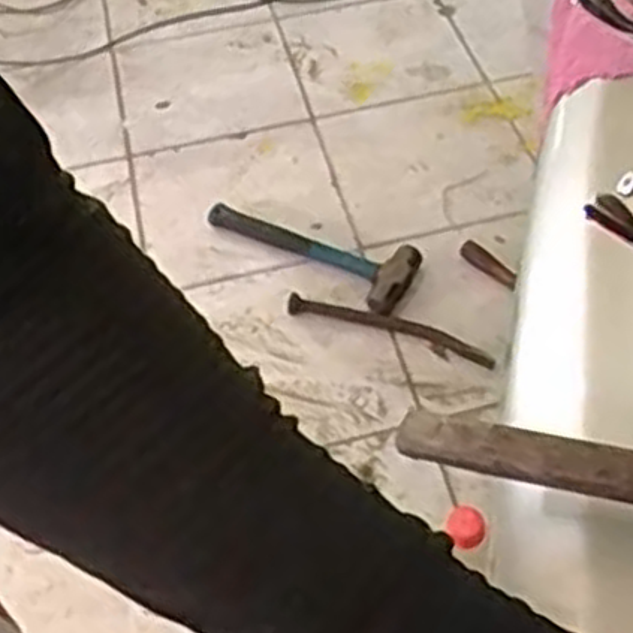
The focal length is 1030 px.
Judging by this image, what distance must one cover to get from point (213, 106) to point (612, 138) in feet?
3.738

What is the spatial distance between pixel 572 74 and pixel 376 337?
713mm

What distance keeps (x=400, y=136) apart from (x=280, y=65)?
1.006ft

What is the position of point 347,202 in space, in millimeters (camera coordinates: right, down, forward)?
(48, -175, 1576)

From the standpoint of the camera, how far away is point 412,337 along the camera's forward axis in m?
1.391

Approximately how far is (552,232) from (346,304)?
2.187 feet

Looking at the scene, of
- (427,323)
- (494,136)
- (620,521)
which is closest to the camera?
(620,521)

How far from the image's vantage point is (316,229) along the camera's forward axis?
1.527 metres

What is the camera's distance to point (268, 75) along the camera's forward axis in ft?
5.959

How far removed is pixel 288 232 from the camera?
1533 millimetres

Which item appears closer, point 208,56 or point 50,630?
point 50,630

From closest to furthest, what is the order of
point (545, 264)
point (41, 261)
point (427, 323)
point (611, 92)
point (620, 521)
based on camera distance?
1. point (41, 261)
2. point (620, 521)
3. point (611, 92)
4. point (545, 264)
5. point (427, 323)

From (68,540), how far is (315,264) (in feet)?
3.809

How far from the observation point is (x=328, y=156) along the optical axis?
164.9 cm

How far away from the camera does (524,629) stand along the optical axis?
1.157 feet

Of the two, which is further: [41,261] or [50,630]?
[50,630]

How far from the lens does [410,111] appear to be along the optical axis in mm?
1709

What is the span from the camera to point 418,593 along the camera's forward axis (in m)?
0.346

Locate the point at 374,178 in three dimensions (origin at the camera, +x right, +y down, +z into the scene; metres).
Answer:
(0.092, -0.217, 1.609)

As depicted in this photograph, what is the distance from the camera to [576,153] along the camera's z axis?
2.499 ft

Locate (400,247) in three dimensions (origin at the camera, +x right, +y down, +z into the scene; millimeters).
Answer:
(121, -100, 1490)

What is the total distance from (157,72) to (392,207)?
0.549 metres

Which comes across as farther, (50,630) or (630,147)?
(50,630)
